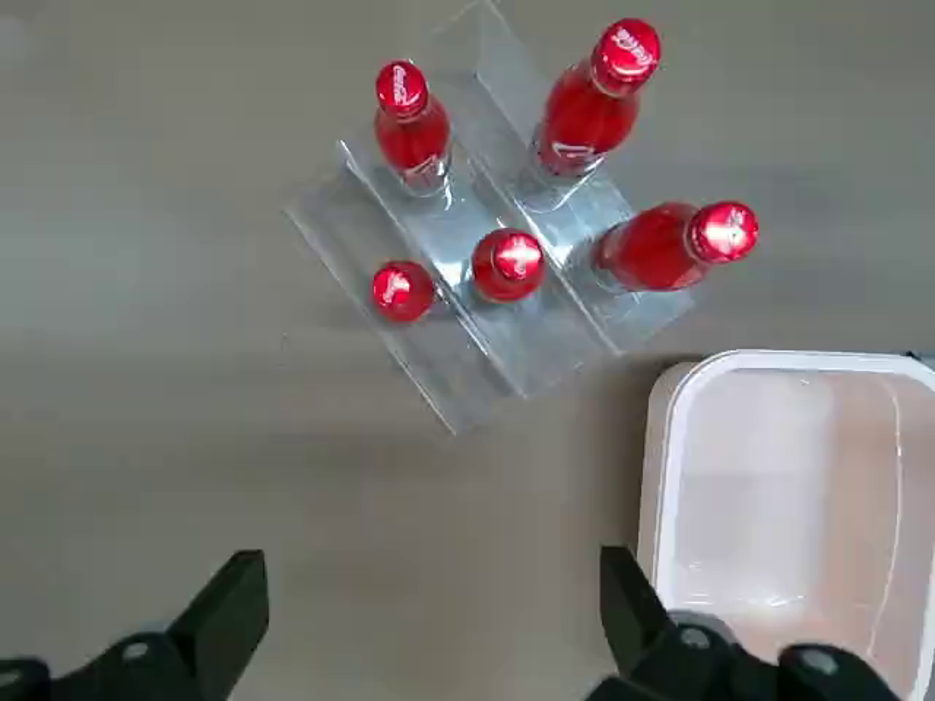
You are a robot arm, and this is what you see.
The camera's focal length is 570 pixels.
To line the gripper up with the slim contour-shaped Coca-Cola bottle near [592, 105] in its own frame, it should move 7.2 cm to the right and 16.6 cm up.
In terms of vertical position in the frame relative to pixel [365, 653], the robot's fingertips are further up.
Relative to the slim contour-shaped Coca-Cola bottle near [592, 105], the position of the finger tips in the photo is lower.
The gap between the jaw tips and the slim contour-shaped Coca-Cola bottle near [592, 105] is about 24.0 cm.
